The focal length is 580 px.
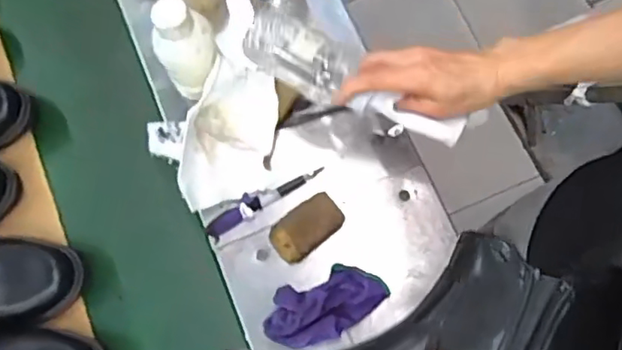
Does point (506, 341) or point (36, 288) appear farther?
point (36, 288)

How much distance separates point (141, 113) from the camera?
2.743 feet

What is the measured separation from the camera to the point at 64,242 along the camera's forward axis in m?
0.632

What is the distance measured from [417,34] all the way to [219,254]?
1163 mm

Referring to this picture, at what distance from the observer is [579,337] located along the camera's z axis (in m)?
0.340

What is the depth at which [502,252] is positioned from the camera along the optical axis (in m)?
0.339

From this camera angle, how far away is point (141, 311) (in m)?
0.619

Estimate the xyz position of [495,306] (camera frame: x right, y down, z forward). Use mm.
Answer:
(104, 74, 324)

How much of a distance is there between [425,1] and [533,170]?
55.2 centimetres

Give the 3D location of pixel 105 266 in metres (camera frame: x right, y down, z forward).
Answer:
(-0.221, 0.098, 0.635)

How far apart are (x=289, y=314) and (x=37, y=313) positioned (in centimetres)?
25.0

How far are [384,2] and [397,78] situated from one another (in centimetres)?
115.2

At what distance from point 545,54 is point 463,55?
6.6 cm

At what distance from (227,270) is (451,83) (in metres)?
0.279

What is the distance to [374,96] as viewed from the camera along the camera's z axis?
1.686 feet

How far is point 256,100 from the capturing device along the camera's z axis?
604mm

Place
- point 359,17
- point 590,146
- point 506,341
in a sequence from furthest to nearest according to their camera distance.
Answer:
point 359,17 → point 590,146 → point 506,341

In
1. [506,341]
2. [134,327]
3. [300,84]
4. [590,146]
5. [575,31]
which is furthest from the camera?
[590,146]

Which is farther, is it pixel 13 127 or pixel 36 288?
pixel 13 127

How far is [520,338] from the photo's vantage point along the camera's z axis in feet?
1.046

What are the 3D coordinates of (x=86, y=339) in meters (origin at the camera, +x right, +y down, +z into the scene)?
(-0.223, 0.163, 0.586)

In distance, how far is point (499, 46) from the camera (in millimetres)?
500

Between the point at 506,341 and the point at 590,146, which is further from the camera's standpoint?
the point at 590,146
